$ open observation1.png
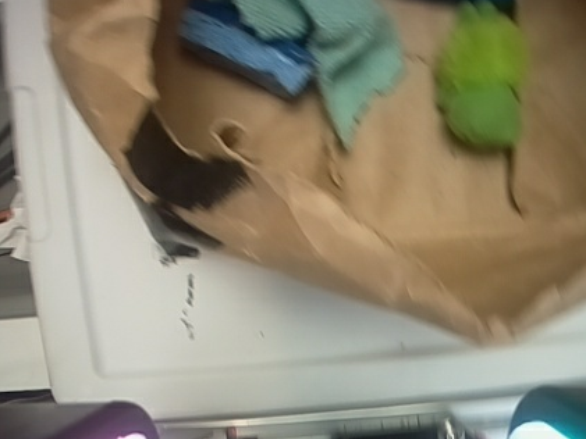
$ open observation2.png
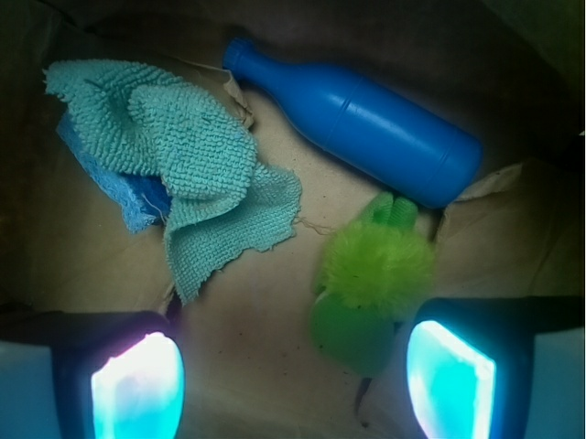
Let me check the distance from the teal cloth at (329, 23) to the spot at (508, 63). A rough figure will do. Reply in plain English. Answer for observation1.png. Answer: It comes to 82 mm.
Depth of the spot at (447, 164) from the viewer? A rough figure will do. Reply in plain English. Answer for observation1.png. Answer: Roughly 219 mm from the viewpoint.
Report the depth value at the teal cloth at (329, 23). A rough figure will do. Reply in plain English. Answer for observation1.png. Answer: Around 196 mm.
